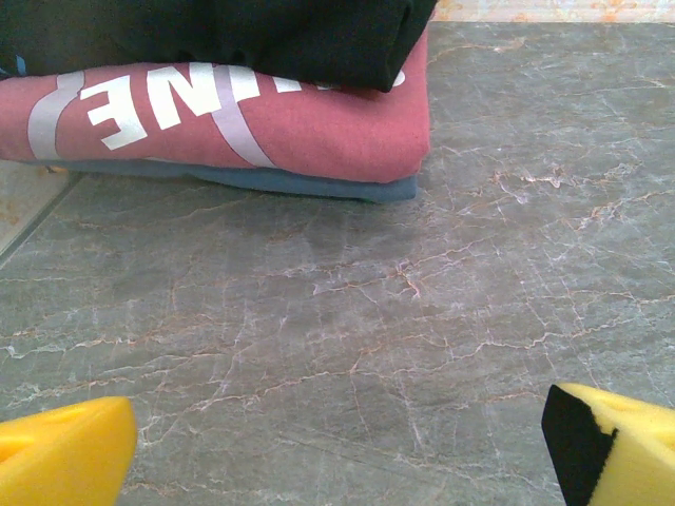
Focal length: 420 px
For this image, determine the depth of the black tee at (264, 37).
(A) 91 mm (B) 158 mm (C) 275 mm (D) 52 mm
(B)
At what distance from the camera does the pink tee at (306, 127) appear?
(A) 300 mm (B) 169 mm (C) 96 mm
(B)
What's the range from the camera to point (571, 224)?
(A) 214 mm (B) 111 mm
(A)
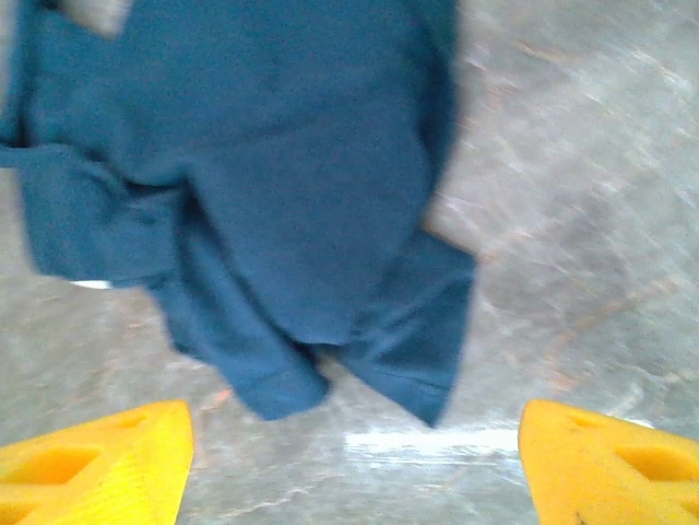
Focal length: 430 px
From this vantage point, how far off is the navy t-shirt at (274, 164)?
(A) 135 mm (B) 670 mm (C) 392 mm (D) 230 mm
(D)
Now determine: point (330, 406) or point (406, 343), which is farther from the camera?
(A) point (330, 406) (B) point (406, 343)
(A)
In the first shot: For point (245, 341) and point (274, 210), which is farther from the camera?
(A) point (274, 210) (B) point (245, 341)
(A)
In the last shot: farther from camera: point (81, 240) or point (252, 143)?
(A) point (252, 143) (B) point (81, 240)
(B)
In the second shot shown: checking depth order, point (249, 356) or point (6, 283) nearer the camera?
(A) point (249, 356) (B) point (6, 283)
(A)
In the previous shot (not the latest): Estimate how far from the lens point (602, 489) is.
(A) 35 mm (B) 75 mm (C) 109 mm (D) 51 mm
(B)
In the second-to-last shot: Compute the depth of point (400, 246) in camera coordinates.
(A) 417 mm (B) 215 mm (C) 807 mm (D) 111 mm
(B)
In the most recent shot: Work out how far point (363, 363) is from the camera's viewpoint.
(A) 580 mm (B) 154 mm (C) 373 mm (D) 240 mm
(D)
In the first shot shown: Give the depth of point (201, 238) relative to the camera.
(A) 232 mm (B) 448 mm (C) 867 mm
(A)
